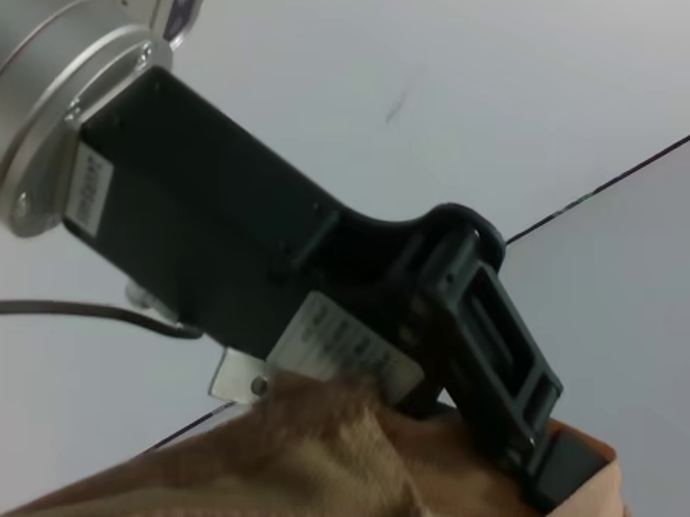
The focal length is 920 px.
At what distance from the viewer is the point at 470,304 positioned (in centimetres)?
14.4

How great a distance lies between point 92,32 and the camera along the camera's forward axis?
0.154m

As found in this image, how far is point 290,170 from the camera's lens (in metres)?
0.157

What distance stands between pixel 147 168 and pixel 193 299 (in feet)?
0.093

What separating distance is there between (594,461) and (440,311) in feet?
0.132

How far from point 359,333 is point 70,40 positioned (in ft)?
0.218

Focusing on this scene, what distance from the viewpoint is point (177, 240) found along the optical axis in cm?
16.1

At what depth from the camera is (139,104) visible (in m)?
0.157

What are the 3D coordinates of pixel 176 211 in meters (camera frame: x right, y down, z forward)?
(-0.028, -0.008, 0.155)

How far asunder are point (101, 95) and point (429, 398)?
7.4cm

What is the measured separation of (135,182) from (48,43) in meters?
0.026

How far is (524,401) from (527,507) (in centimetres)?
1.7

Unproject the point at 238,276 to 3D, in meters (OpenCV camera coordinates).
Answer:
(-0.018, 0.003, 0.158)

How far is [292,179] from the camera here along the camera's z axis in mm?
156

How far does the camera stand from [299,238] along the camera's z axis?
0.152 meters

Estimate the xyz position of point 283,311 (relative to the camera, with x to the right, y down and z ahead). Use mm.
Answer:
(-11, 9, 157)

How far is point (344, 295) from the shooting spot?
0.147 meters

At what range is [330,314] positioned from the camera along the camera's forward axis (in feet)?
0.492
